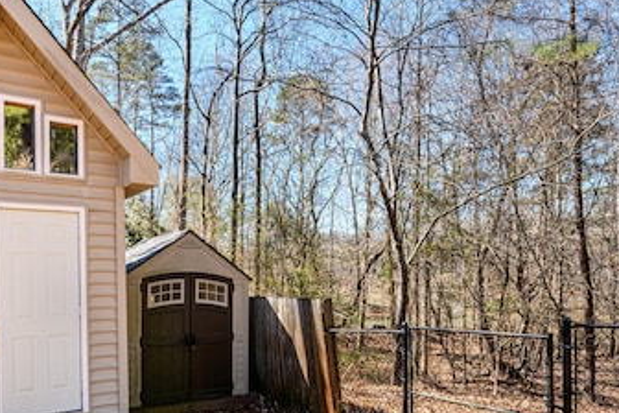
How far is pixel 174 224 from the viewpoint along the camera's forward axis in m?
13.8

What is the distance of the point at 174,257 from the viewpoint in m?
6.62

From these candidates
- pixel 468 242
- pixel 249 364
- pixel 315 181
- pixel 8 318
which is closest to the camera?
pixel 8 318

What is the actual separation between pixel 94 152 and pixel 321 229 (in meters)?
7.77

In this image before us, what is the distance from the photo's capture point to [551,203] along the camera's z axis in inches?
346

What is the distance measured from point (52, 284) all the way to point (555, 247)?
7.40 m

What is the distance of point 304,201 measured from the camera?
12.2 m

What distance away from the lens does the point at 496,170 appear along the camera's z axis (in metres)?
8.49

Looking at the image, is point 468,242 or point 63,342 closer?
point 63,342

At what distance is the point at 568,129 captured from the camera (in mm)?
8342

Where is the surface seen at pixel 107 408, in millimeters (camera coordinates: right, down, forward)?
(-2029, 2029, 4640)

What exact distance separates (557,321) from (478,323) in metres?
1.27

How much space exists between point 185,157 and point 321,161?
3.16 meters

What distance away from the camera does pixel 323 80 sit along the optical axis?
8445mm

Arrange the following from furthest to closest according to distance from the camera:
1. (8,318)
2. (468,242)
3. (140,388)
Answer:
1. (468,242)
2. (140,388)
3. (8,318)

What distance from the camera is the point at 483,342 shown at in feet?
29.2

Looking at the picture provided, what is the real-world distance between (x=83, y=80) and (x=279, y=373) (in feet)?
14.8

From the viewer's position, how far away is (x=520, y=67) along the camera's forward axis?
8.60 metres

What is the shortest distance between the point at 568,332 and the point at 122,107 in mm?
13690

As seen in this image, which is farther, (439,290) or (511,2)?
(439,290)

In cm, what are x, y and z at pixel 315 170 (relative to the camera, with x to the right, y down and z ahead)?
(5, -78, 1236)

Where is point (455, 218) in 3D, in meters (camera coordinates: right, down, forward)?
(2.36, 0.27, 9.23)

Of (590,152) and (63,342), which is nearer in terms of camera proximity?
(63,342)
